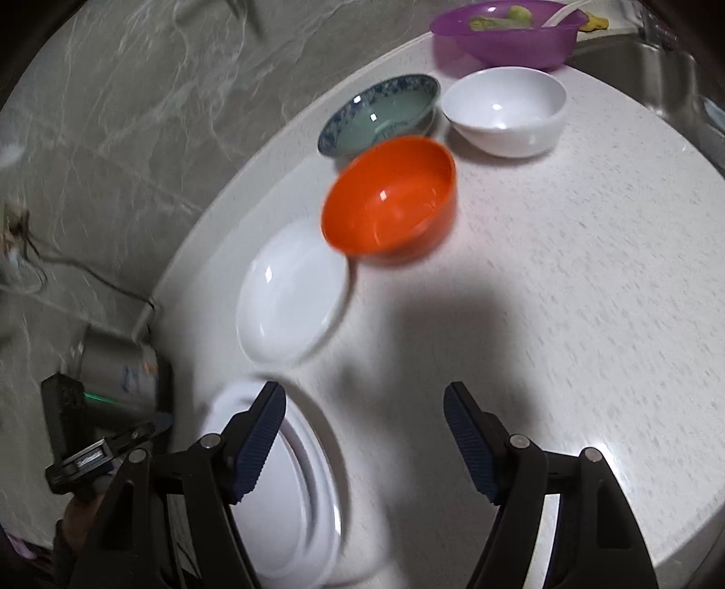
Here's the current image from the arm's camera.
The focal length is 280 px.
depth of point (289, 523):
17.7 cm
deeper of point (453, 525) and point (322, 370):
point (322, 370)
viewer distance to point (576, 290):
12.4 cm
